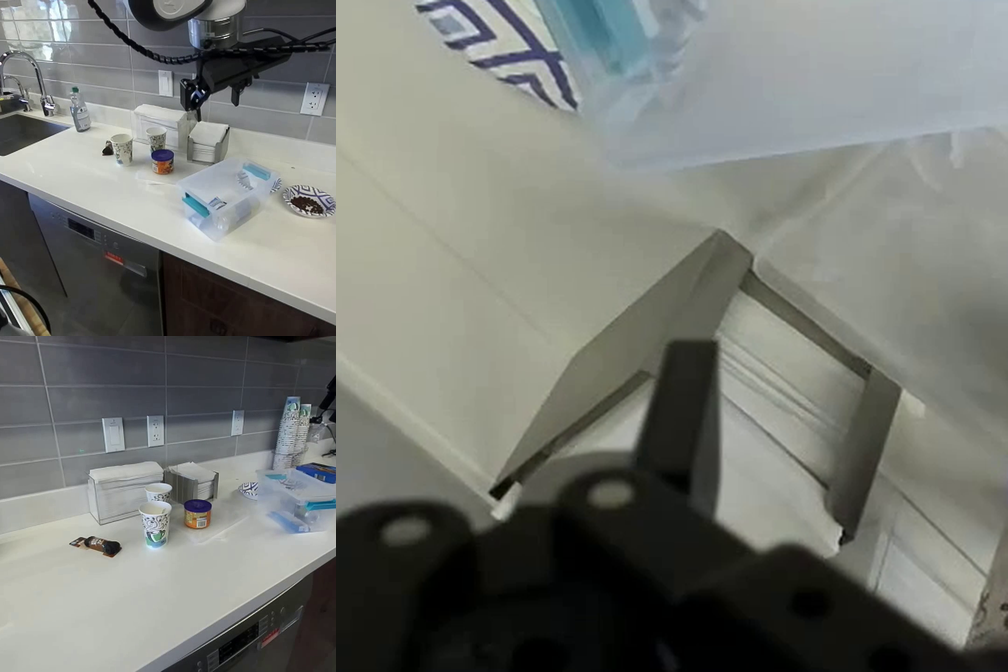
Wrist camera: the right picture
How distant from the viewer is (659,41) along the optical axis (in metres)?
0.482

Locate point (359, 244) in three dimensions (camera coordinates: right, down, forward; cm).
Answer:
(-18.2, -5.5, 69.8)

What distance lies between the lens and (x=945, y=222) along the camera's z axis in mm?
554

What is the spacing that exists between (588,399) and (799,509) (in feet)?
0.411

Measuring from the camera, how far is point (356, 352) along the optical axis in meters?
0.706

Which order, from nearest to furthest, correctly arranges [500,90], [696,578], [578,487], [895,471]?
[696,578] → [578,487] → [500,90] → [895,471]

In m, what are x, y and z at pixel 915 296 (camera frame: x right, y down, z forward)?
(0.129, -0.021, 0.591)

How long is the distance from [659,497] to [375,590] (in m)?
0.028

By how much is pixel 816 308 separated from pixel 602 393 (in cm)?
12.6

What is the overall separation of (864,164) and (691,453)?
0.443m

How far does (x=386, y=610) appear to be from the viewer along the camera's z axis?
0.101 metres

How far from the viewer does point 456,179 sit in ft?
2.128

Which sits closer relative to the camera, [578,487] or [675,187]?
[578,487]

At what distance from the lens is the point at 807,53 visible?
20.38 inches

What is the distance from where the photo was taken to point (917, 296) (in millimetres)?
591

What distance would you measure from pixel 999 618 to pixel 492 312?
348mm

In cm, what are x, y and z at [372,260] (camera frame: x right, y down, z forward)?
(-17.6, -4.6, 70.1)

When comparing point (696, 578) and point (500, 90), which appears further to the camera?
point (500, 90)

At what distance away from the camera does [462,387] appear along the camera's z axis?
732 millimetres

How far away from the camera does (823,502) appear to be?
23.08 inches

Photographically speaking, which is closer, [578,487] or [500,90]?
[578,487]

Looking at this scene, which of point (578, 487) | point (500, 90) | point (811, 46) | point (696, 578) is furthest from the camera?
point (500, 90)

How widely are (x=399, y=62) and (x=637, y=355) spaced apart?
19.6 centimetres
